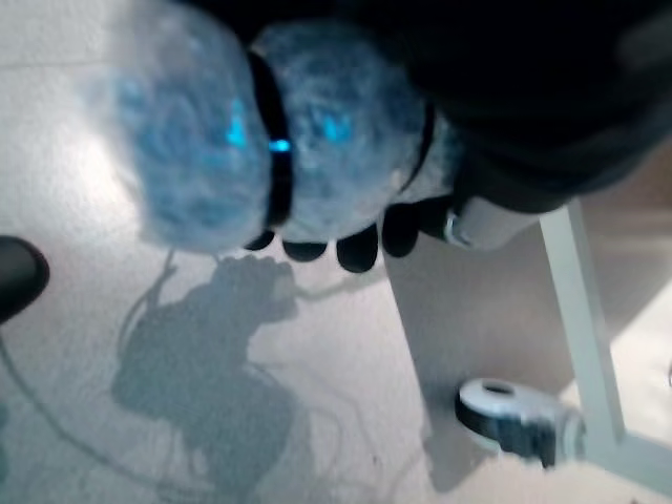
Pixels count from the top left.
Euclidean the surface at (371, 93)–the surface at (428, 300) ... 0.434 meters
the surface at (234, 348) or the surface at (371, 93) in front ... the surface at (371, 93)
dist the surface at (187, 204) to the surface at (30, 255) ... 0.309 meters
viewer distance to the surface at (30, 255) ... 0.282 meters
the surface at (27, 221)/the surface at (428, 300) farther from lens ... the surface at (428, 300)
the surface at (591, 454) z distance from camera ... 0.380 meters
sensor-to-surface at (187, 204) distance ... 0.078 meters
